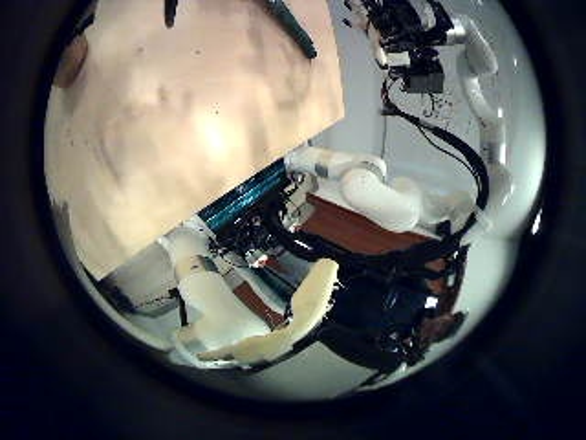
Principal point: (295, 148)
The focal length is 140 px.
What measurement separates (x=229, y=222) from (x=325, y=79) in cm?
63.4

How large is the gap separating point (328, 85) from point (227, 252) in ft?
2.408

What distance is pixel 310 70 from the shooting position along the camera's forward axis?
1.514 feet

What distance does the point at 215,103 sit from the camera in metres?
0.259

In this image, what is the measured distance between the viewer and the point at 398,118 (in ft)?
2.935

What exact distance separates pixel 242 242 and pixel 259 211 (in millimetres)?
150

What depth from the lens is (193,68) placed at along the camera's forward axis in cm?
20.8

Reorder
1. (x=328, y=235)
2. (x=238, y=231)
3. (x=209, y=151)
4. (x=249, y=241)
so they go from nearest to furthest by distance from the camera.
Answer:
(x=209, y=151) → (x=238, y=231) → (x=249, y=241) → (x=328, y=235)

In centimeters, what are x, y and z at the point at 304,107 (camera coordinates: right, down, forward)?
(3.4, -14.4, 47.0)

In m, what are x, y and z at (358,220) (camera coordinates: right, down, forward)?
(0.721, 0.831, 1.397)

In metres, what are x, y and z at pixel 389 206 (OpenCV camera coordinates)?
(0.186, 0.114, 0.229)

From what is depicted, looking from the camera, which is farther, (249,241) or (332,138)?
(332,138)

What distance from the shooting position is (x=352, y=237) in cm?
126.3

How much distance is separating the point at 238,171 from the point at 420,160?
1.270 m

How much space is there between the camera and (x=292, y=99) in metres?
0.420

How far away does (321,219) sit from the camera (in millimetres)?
1578

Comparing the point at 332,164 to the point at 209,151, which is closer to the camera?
the point at 209,151

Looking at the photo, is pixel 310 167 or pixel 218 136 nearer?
pixel 218 136

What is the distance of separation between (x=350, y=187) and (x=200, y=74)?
1.297 ft

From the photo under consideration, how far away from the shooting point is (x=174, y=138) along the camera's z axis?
21.1 centimetres

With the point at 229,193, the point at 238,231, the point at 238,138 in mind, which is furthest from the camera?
the point at 238,231

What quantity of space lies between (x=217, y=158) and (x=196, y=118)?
0.097 meters

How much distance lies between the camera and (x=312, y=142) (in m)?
1.573
